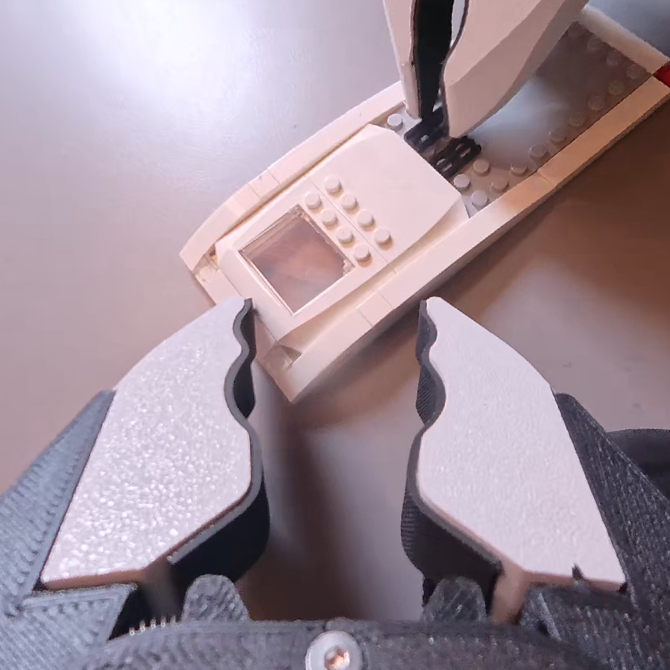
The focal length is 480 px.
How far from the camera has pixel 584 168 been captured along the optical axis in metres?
0.153

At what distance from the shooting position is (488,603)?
67 mm

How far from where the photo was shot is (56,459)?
0.078m

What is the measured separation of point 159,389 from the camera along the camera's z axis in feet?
0.304

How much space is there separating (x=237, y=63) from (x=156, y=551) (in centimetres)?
18.4

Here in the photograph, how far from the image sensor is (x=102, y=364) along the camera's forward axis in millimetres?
160

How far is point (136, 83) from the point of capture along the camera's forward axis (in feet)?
0.631

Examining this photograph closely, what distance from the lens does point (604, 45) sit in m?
0.158

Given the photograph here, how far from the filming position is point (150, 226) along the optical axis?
0.173 meters

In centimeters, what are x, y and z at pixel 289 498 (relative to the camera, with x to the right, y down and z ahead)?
(-1.3, 4.8, 13.9)

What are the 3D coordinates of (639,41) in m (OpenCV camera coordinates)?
(0.100, -0.096, 0.156)

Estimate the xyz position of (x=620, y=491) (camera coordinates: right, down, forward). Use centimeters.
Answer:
(4.4, 2.4, 7.3)

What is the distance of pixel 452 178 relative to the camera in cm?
15.5
